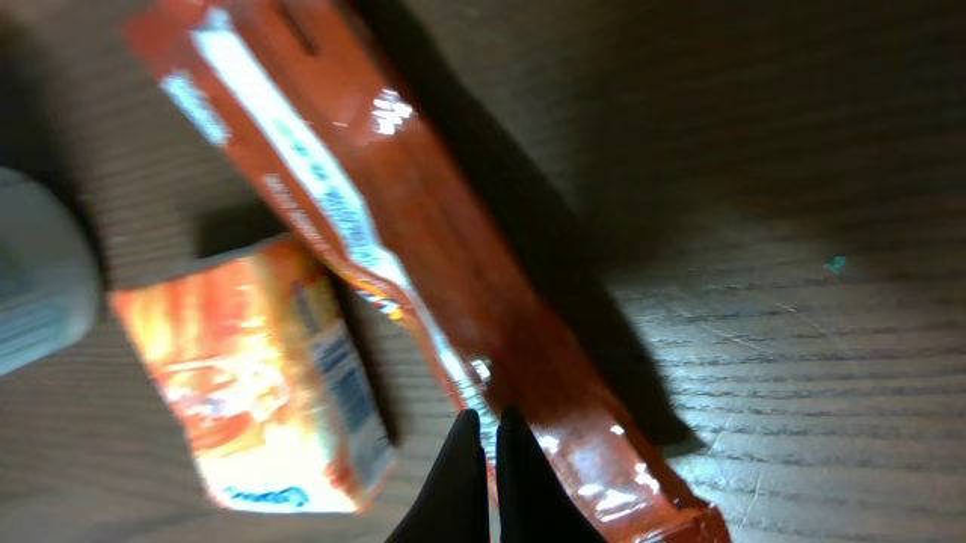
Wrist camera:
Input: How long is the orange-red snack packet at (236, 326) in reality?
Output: Around 6.8 cm long.
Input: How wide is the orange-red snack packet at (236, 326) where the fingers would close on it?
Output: Something like 4.7 cm.
